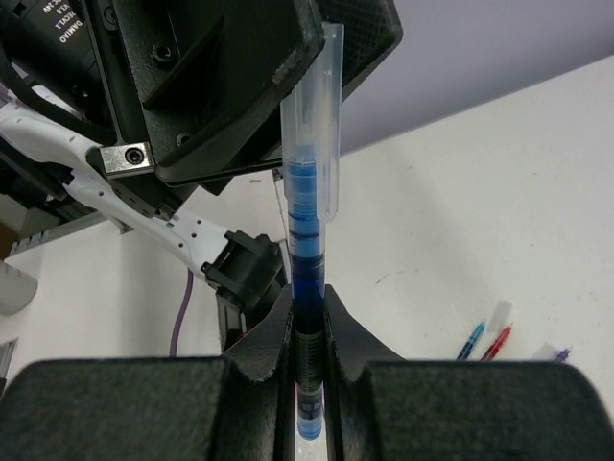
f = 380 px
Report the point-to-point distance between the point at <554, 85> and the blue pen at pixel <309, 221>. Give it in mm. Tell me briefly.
728 mm
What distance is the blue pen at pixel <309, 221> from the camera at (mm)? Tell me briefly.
Looks like 96 mm.
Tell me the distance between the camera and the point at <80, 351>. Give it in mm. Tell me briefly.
599 mm.
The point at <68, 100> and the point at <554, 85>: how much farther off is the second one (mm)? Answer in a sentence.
That's about 447 mm.
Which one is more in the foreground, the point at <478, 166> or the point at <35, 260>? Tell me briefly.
Should be the point at <478, 166>.
